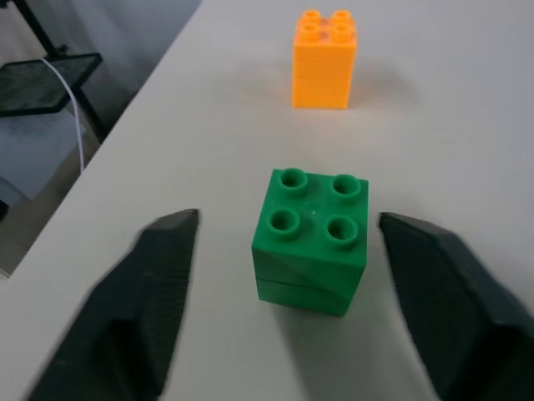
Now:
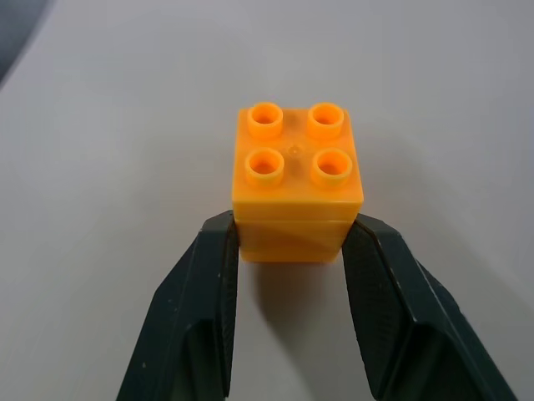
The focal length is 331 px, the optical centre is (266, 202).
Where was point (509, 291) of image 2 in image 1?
out of view
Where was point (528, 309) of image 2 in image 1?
out of view
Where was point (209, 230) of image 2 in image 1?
on the gripper
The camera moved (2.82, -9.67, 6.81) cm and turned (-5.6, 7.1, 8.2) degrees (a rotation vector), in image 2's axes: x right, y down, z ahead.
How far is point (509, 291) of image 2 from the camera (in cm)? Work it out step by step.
Match in image 1: out of view, so can't triangulate
Depth by eye ≈ 9.9 cm
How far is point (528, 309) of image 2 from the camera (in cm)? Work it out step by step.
Match in image 1: out of view, so can't triangulate
Depth by eye ≈ 9.6 cm
